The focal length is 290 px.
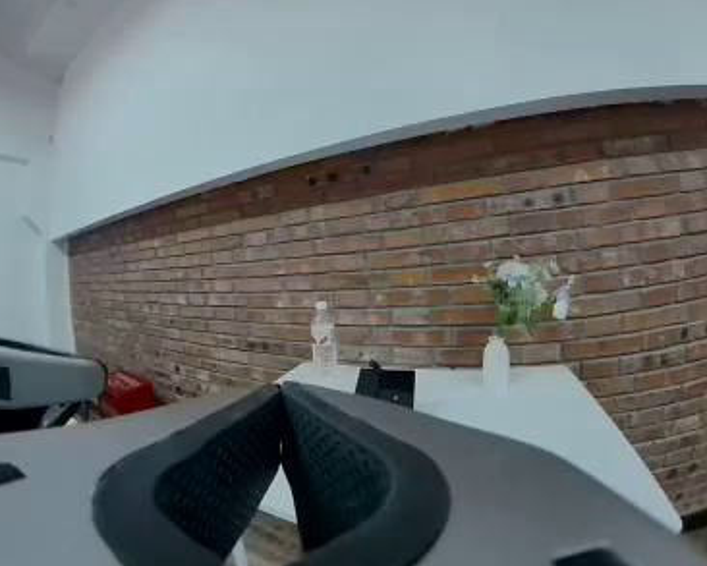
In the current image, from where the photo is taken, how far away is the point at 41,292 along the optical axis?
153.7 cm

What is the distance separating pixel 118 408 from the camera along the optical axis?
3.576 ft

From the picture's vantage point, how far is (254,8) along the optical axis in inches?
31.99

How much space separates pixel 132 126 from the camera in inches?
42.91

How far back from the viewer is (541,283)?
60.2 cm

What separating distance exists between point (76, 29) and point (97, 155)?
58.34 inches

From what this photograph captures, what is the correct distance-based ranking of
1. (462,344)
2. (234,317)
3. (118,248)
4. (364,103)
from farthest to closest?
(118,248) → (234,317) → (462,344) → (364,103)

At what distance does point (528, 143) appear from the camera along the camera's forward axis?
2.485ft

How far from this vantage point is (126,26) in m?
1.089

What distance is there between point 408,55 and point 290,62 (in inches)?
15.48

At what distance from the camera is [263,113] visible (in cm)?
84.5

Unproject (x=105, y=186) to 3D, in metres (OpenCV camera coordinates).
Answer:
(-1.381, -0.524, 1.202)

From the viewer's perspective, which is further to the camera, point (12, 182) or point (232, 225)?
point (12, 182)

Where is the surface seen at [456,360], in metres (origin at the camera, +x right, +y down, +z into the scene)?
(0.307, 0.228, 0.877)

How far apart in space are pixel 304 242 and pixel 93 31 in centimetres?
274.7

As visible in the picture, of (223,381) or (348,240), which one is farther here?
(223,381)

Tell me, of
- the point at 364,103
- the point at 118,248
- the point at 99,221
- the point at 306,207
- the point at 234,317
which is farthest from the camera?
the point at 118,248

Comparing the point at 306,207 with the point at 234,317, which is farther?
the point at 234,317

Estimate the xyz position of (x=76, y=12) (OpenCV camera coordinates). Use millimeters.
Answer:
(-2040, -2103, 1008)

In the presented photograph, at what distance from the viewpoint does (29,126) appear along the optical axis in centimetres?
133.0

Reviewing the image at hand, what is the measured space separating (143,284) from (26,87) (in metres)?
2.515

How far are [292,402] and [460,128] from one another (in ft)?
3.056

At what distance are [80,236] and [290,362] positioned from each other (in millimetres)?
2024
